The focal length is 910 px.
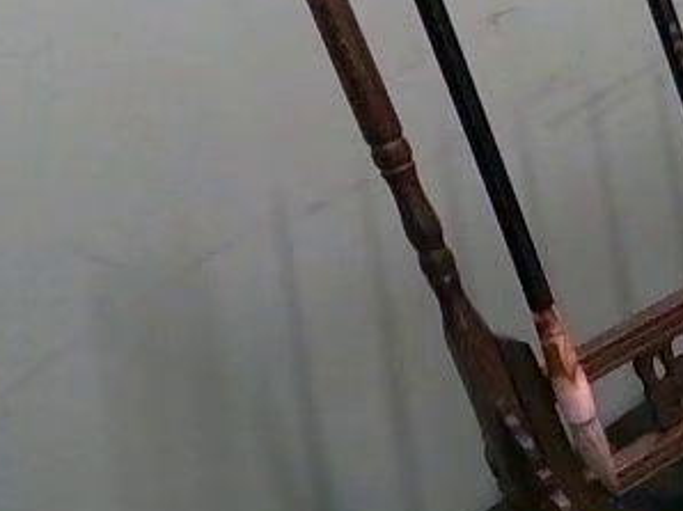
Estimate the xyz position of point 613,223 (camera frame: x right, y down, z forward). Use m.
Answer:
(0.122, -0.015, 0.403)

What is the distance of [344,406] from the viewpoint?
37.6 centimetres

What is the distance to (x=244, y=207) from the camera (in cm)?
35.8

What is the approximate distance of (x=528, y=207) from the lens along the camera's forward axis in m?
0.39

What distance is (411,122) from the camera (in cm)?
37.1

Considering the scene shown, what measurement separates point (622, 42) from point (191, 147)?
200mm

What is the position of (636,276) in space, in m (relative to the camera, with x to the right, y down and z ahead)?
(0.135, 0.009, 0.409)

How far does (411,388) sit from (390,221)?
7.1cm

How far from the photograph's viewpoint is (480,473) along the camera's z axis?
396 millimetres

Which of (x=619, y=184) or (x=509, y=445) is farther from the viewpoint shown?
(x=619, y=184)

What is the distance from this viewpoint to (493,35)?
37.9cm

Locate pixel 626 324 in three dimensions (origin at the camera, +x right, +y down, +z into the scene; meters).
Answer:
(0.090, 0.021, 0.283)

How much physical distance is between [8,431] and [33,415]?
0.41 inches

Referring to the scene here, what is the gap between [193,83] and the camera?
34.7 centimetres

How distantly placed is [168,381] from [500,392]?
0.15 meters

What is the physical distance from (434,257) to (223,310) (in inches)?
5.14

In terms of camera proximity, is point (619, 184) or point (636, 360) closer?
point (636, 360)

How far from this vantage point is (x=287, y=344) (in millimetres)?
367

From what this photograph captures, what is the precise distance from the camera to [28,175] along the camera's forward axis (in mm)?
333

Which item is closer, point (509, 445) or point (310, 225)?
point (509, 445)

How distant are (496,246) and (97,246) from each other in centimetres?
16.3
